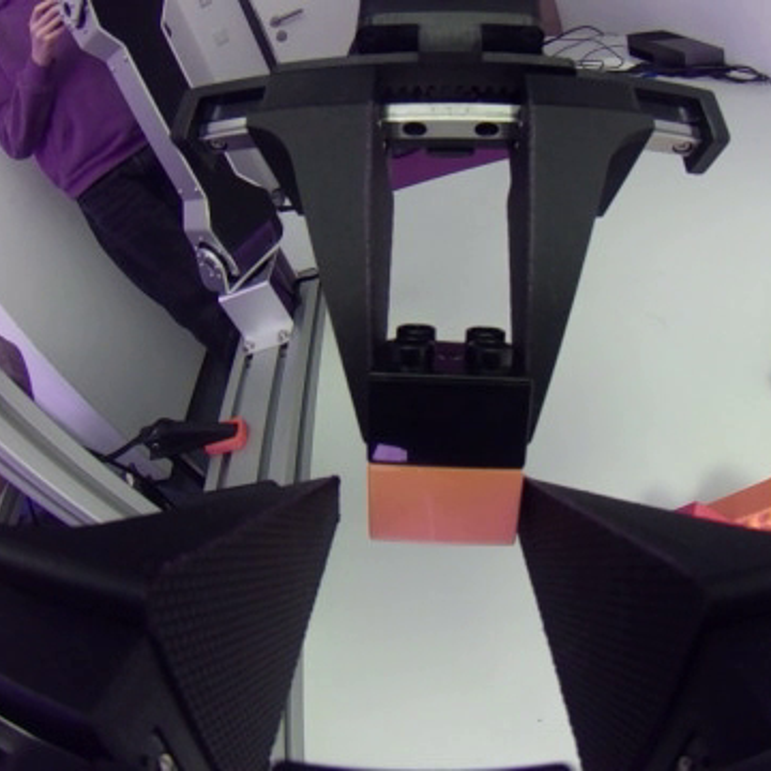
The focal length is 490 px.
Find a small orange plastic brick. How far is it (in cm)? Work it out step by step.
Location: (440, 504)
Endpoints: (369, 501), (519, 508)
Apparent size = √((519 − 369)² + (508 − 501)²) = 150 px
Physical size ≈ 3.1 cm
Depth = focal length × physical size / apparent size = 490 × 3.1 / 150 = 10.1 cm
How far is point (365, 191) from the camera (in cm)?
10.0
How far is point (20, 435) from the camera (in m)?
0.154
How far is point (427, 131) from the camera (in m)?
0.124
